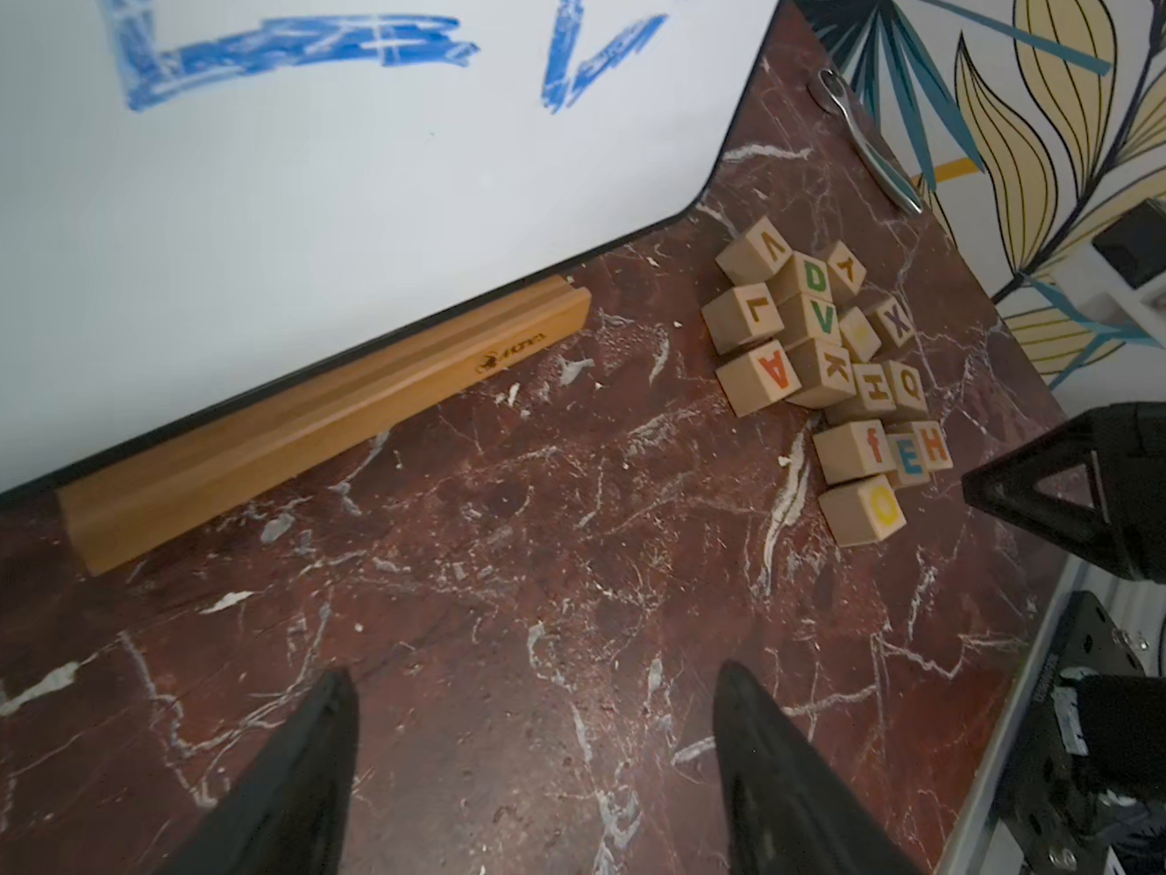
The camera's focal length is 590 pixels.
Seen through the back of a slide of this image, which side holds the wooden stand at pixel x=198, y=474, right or left? Right.
Is the part of the wooden stand at pixel x=198, y=474 lost if only the left half of the frame is kept? No.
